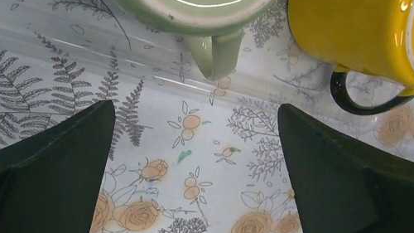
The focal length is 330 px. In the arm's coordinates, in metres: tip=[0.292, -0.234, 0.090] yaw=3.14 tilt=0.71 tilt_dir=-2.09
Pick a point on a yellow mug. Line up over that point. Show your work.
Yellow mug: at (378, 11)
Where the gripper would land: (153, 71)
Gap right in the image ≈ 0.097 m
Gap up in the image ≈ 0.043 m
Image right, in the arm's axes = (cos(yaw), sin(yaw)) = (cos(3.14), sin(3.14)) = (-1.000, 0.002)
Image up, in the arm's axes = (-sin(yaw), cos(yaw)) = (-0.002, -1.000)
Move = gap right × image right + gap up × image up = 0.097 × (-1.000, 0.002) + 0.043 × (-0.002, -1.000) = (-0.097, -0.043) m
Goal = tip + move = (0.292, -0.234) + (-0.097, -0.043) = (0.195, -0.277) m
Distance to move = √((-0.097)² + (-0.043)²) = 0.106 m
Lined up before the move (within 0.02 m)? 0.106 ≥ 0.02, so no
